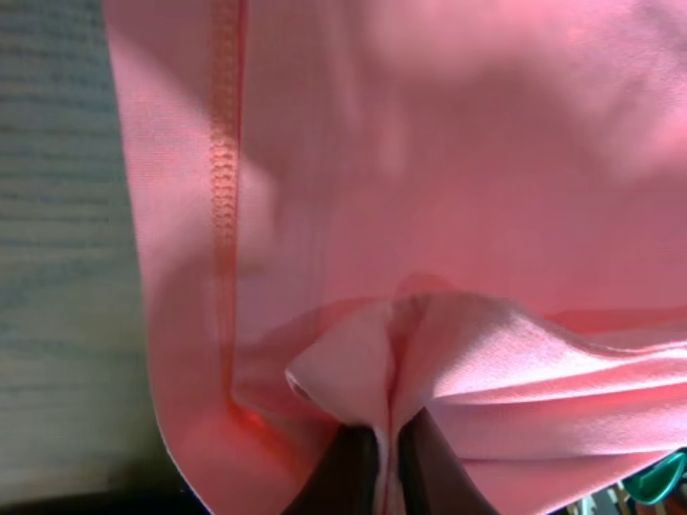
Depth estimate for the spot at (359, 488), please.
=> Roughly 61 millimeters.
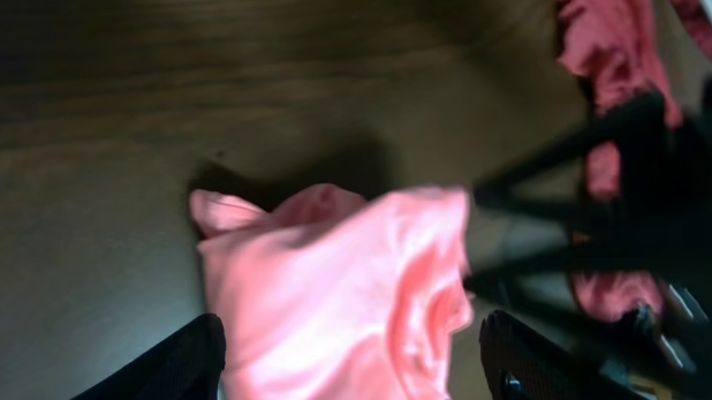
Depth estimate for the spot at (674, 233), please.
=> Roughly 100 millimeters.
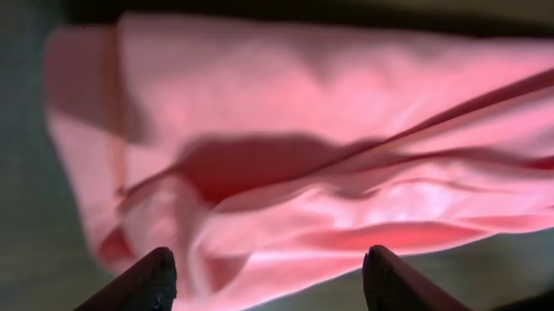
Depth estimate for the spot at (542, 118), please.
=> Roughly 165 millimeters.
